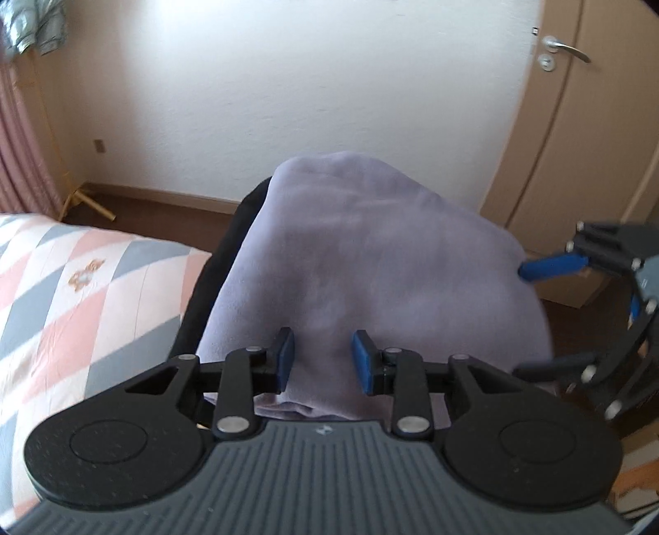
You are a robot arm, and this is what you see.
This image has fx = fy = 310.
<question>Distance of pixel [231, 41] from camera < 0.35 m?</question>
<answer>no</answer>
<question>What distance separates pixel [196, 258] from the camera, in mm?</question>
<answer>449 mm</answer>
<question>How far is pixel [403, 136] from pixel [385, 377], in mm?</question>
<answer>1062 mm</answer>
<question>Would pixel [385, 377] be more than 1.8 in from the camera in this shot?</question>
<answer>yes</answer>
